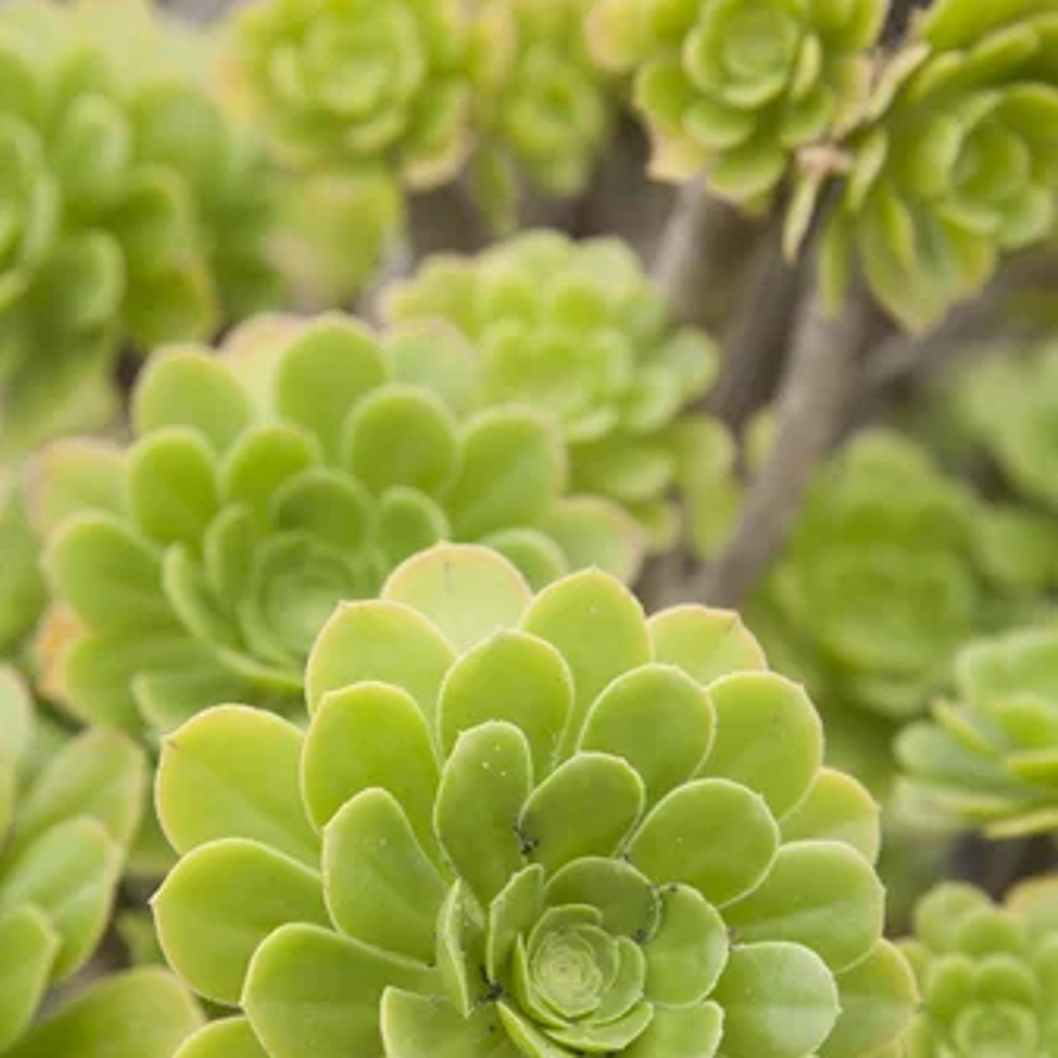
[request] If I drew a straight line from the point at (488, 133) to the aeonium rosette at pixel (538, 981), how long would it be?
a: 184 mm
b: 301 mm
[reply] b: 301 mm
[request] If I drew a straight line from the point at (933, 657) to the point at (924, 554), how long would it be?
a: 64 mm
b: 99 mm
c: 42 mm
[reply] c: 42 mm
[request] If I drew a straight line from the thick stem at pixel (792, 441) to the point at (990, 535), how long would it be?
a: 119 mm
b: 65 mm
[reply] a: 119 mm
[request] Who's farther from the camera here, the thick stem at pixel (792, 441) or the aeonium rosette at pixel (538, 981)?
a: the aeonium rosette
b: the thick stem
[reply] b: the thick stem
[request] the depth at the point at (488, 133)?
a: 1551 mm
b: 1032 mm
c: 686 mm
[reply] c: 686 mm
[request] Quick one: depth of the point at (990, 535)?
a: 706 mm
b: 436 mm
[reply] a: 706 mm
